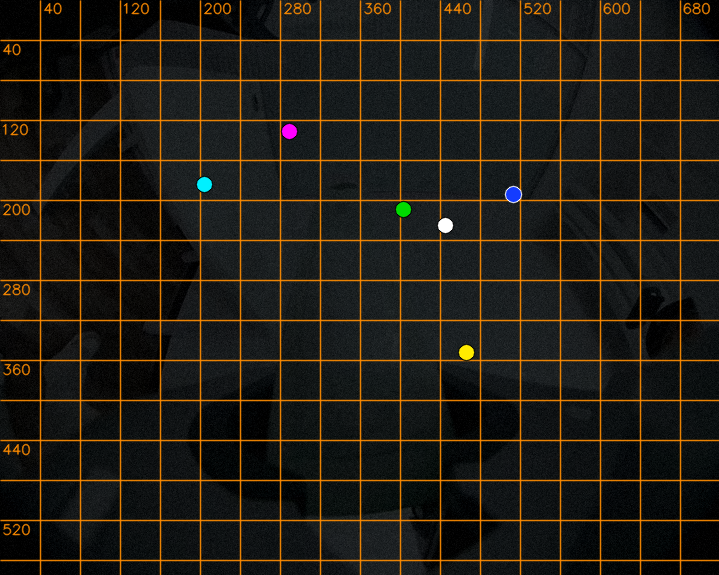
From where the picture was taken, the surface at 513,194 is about 37 inches away.
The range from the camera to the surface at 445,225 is 42 inches.
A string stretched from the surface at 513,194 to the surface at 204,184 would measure 61 inches.
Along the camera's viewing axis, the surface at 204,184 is 11 inches out.
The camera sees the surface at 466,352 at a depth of 28 inches.
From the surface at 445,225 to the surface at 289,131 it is 39 inches.
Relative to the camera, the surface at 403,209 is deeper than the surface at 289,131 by 14 inches.
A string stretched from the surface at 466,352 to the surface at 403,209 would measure 31 inches.
